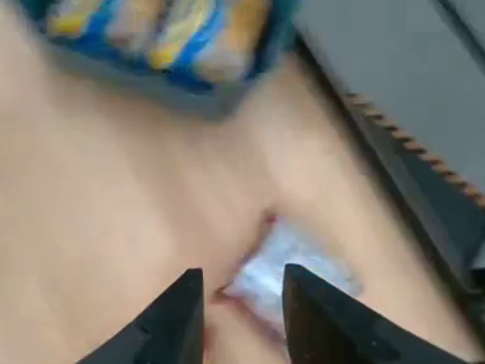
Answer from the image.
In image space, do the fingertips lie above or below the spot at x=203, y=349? Above
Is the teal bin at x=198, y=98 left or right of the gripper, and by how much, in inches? Left: 0.6in
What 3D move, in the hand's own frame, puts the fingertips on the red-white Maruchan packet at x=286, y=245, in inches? Right: 2.9in, down: 4.4in and forward: 11.1in
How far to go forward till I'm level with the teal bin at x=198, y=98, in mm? 366mm
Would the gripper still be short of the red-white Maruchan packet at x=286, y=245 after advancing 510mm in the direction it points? No
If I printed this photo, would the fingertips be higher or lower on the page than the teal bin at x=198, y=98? Lower
